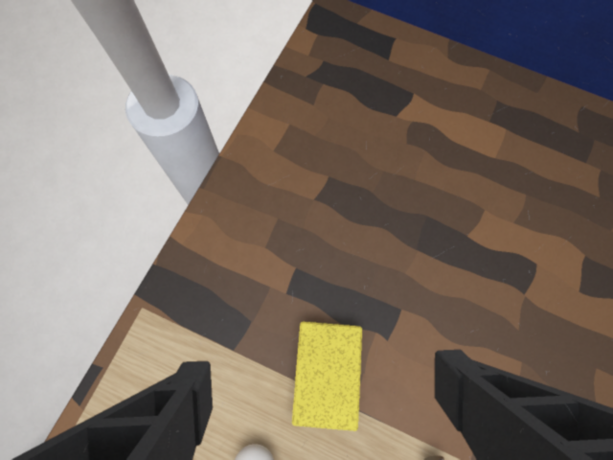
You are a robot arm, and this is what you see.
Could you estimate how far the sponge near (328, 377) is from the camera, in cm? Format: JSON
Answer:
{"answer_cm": 41.6}
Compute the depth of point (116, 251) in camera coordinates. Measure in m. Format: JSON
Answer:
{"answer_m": 1.403}
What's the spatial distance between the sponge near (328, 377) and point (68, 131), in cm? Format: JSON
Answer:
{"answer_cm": 152.1}
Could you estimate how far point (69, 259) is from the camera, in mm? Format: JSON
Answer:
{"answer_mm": 1393}
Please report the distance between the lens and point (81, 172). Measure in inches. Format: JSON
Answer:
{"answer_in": 58.7}
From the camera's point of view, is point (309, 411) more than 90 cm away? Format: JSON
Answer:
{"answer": false}
